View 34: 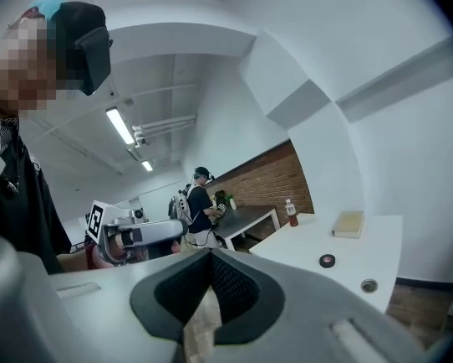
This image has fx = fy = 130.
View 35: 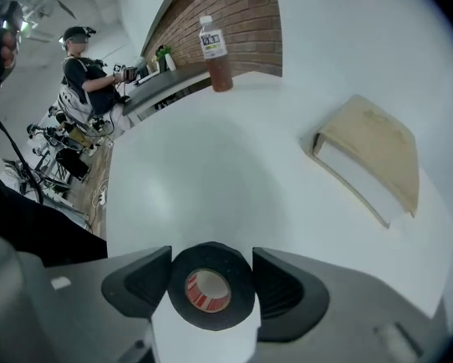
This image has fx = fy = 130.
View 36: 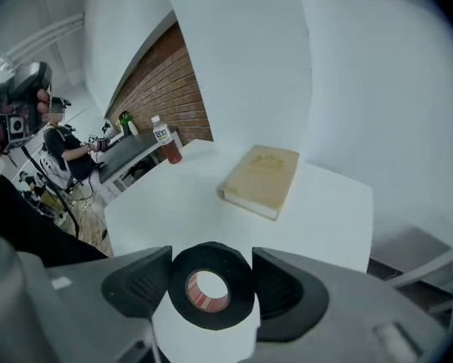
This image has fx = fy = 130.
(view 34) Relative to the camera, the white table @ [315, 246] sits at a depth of 0.6 meters.
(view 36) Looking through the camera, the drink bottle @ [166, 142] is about 0.5 meters away.
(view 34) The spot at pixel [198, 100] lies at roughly 2.2 meters from the camera.
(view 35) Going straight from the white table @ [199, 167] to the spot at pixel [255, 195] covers 0.1 meters.
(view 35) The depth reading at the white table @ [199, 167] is 0.2 meters.
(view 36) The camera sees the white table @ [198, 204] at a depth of 0.4 meters.
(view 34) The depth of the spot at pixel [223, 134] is 1.9 meters.
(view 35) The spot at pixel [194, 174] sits 0.2 meters from the camera.
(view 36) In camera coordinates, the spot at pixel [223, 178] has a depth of 0.4 meters.
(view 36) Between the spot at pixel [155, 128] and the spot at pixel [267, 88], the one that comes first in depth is the spot at pixel [267, 88].
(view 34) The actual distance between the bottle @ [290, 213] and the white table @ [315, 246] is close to 0.3 meters.
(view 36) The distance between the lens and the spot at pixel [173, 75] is 0.7 meters.
